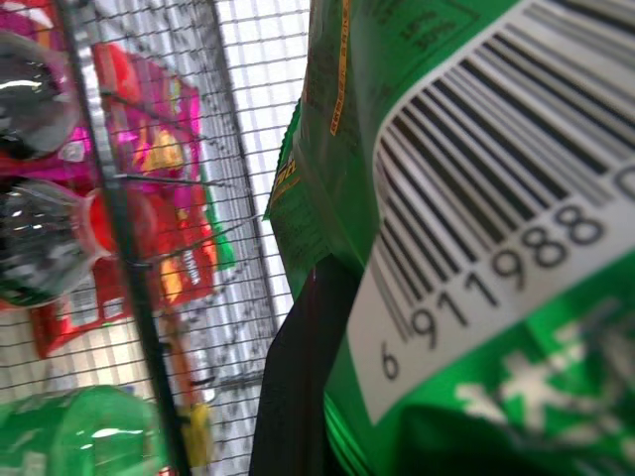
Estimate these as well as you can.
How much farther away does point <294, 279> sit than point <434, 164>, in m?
0.061 m

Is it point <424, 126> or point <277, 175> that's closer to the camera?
Point <424, 126>

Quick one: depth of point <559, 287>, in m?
0.042 m

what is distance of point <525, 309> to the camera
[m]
0.044 m

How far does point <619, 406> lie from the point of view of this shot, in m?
0.039 m

